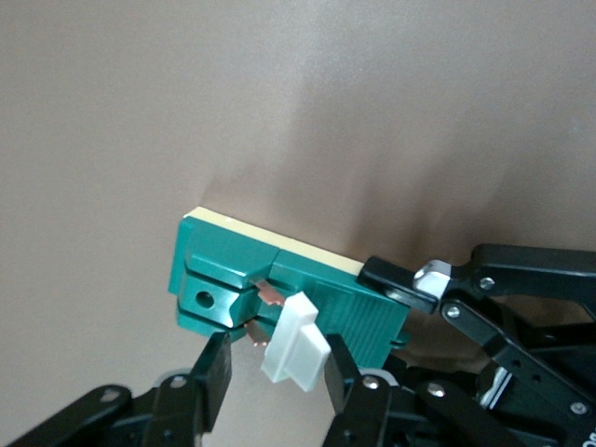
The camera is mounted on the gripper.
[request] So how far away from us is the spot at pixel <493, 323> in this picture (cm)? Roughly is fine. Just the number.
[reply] 15
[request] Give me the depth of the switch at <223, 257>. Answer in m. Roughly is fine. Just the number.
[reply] 0.16
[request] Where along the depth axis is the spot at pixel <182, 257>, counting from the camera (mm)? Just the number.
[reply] 180
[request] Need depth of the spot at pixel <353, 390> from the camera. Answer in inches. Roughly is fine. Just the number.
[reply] 4
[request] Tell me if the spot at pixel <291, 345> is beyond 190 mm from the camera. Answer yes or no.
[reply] No.
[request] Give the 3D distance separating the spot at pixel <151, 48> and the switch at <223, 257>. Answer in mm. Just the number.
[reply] 112
